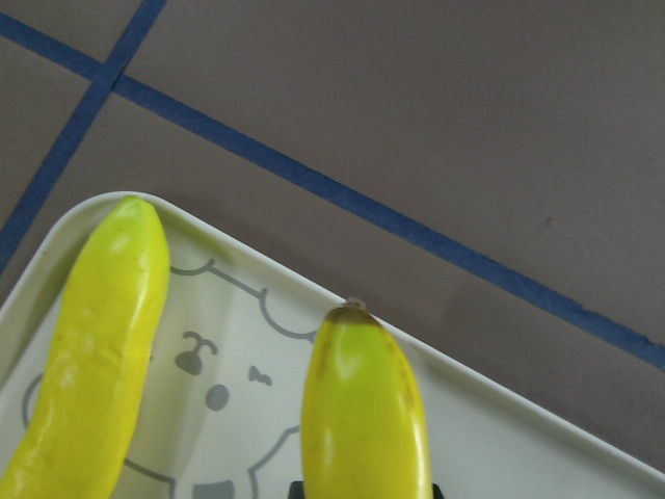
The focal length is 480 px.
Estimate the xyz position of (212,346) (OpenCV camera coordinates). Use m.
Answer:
(-0.050, 0.039, 0.202)

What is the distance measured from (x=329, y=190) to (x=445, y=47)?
8.8cm

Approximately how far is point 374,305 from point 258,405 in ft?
0.210

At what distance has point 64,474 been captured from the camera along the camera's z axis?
162 mm

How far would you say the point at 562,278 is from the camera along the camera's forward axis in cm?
21.3

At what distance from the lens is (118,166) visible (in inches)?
8.37

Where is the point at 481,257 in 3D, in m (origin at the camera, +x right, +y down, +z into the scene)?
(0.065, 0.002, 0.213)

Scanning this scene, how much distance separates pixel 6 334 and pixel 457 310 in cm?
18.6

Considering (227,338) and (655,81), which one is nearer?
(227,338)

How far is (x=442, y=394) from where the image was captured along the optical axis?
0.202m

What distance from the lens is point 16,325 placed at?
7.70 inches

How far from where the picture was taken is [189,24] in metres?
0.223

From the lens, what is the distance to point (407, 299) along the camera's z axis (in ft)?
0.685

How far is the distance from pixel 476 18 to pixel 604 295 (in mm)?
141

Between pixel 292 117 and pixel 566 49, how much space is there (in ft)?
0.440

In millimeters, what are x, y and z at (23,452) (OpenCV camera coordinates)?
(-106, 69, 165)

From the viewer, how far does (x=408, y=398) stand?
12.5 centimetres

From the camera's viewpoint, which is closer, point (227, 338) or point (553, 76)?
point (227, 338)

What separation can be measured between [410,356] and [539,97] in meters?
0.133

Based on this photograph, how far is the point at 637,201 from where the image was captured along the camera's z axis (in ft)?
0.718

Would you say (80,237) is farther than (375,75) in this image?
No
